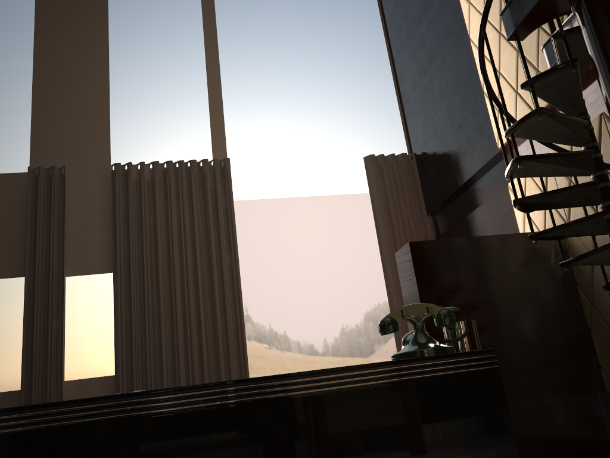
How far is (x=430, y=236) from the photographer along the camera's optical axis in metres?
6.30

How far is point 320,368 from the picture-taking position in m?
6.31

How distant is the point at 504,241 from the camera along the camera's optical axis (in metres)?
3.86

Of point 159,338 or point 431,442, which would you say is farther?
point 159,338

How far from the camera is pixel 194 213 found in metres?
5.90

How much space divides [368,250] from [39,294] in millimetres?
3862

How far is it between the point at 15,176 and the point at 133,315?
2068mm

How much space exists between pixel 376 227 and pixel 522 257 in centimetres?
260

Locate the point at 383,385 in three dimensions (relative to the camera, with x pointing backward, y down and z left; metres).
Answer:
(-1.12, 0.33, -0.17)

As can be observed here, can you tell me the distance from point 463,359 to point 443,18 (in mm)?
5247

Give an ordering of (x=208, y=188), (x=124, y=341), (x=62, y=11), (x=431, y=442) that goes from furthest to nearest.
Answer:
1. (x=62, y=11)
2. (x=208, y=188)
3. (x=124, y=341)
4. (x=431, y=442)

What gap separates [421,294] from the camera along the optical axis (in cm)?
362

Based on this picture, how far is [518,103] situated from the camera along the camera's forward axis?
14.4ft

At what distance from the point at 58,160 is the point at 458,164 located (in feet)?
14.4

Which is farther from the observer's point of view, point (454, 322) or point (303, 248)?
point (303, 248)

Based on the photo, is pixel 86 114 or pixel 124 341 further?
pixel 86 114

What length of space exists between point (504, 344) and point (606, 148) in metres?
1.47

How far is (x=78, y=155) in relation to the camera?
19.7 ft

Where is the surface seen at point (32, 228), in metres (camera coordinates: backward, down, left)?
(-5.61, 0.00, 2.90)

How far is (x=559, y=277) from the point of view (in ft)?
12.6

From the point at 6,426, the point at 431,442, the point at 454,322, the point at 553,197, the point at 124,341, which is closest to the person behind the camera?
the point at 6,426

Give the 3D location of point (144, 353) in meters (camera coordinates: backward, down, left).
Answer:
(-5.39, 1.27, 1.64)

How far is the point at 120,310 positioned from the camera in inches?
214
